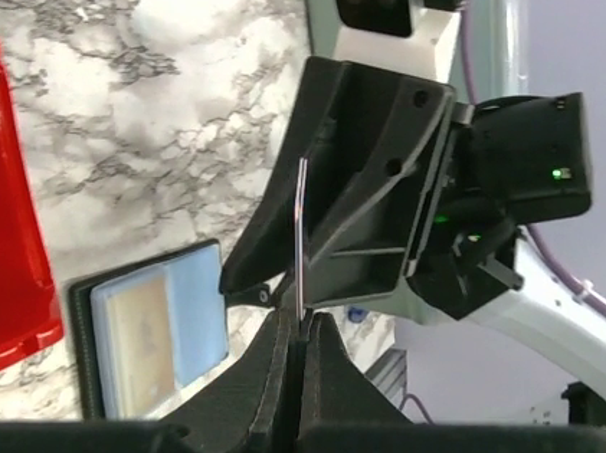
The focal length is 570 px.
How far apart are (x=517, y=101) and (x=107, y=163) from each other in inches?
10.02

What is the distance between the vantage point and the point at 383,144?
0.245 m

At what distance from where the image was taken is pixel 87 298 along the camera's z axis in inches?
13.33

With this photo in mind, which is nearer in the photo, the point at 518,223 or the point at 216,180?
the point at 518,223

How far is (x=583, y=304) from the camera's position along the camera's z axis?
0.401 meters

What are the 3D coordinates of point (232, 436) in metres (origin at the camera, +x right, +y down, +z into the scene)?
(-0.009, 0.026, 0.069)

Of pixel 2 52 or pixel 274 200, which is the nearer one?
pixel 274 200

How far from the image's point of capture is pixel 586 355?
0.395 meters

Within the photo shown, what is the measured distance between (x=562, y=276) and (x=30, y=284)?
344 millimetres

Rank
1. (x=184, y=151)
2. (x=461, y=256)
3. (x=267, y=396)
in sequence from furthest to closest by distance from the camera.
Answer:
(x=184, y=151), (x=461, y=256), (x=267, y=396)

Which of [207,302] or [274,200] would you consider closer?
[274,200]

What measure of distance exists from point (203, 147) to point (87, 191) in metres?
0.127

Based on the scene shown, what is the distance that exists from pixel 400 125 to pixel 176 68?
0.777ft

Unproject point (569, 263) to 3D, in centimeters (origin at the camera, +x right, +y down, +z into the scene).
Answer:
(41.3, 5.8, 85.3)

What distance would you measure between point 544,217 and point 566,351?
124mm

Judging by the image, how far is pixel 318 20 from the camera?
62.0cm

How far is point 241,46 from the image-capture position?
50.6 cm

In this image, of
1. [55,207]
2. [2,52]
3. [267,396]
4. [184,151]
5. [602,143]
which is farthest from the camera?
[602,143]

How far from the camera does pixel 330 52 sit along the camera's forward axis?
0.625 metres

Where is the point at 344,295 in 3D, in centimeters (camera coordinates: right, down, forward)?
(1.9, 3.1, 24.9)

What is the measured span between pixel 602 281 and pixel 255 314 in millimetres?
585

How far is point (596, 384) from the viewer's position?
16.02 inches

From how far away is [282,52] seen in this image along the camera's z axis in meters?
0.577
